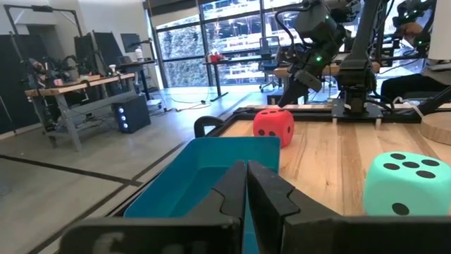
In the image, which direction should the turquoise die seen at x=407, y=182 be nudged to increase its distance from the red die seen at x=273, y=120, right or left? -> right
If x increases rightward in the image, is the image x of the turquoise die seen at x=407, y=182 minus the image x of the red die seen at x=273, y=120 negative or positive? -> positive
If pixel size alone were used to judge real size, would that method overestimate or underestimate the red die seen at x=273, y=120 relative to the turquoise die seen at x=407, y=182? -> underestimate
